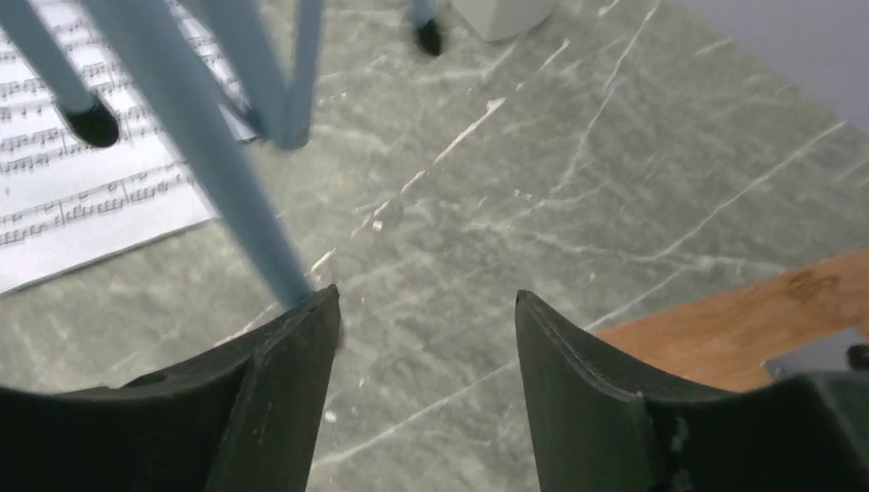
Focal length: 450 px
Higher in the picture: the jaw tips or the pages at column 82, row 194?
In the picture, the pages at column 82, row 194 appears higher than the jaw tips.
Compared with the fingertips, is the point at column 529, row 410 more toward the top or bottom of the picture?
The point at column 529, row 410 is nearer the bottom of the picture than the fingertips.
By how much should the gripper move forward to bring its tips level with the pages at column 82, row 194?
Around 15 centimetres to go.
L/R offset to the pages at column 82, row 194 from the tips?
26 centimetres to the left, more or less.
